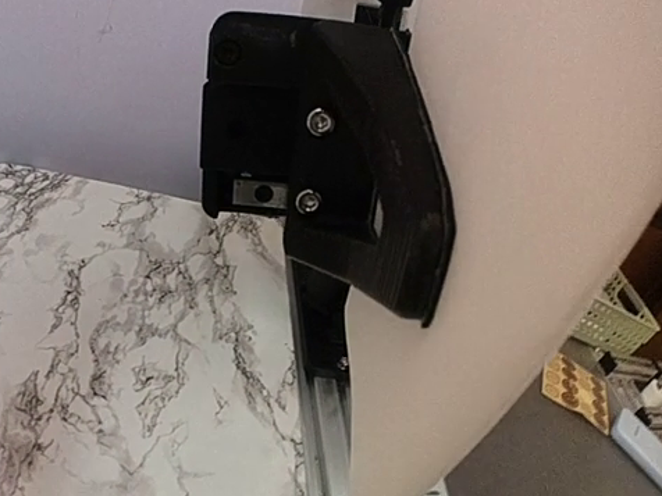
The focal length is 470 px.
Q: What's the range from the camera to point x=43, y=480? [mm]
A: 234 mm, roughly.
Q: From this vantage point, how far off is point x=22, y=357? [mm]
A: Somewhere near 299 mm.
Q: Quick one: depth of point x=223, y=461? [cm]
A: About 30.2 cm.
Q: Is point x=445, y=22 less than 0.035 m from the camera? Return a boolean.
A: false
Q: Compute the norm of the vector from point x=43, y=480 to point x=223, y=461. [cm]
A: ~12.7 cm
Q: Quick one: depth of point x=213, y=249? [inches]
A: Somewhere near 19.7 in.
